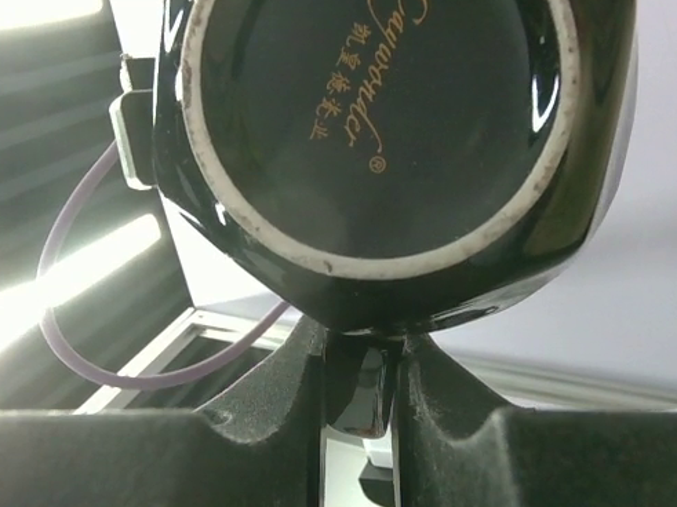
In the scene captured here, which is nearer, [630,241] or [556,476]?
[556,476]

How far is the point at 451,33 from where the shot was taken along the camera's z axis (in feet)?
0.236

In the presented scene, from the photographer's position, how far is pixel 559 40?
0.069m

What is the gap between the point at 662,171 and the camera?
0.518 m

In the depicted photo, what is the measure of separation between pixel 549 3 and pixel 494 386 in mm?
681

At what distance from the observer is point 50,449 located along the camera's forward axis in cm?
3.4

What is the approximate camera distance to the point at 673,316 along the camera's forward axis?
587 millimetres

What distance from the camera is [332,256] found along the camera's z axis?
77 millimetres

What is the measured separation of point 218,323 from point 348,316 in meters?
0.837

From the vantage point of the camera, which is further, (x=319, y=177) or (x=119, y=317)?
(x=119, y=317)

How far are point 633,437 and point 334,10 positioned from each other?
0.209 ft

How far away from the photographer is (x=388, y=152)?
2.96 inches

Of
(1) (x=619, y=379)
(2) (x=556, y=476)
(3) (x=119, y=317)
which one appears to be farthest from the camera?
(3) (x=119, y=317)

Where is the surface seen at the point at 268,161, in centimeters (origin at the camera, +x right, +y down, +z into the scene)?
(-1.0, -1.3, 7.8)

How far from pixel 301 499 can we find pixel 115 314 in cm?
232.2

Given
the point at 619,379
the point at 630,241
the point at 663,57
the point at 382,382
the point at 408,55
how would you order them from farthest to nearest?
1. the point at 619,379
2. the point at 630,241
3. the point at 663,57
4. the point at 382,382
5. the point at 408,55

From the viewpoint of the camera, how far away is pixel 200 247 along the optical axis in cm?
85.2

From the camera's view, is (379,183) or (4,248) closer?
(379,183)

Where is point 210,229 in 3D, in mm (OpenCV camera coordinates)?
(-20, -4, 84)

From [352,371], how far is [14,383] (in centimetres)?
216.8

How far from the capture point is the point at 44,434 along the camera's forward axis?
35 millimetres

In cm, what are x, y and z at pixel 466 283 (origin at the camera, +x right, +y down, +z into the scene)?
(1.8, 0.4, 7.7)

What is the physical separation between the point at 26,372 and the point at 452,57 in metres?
2.231
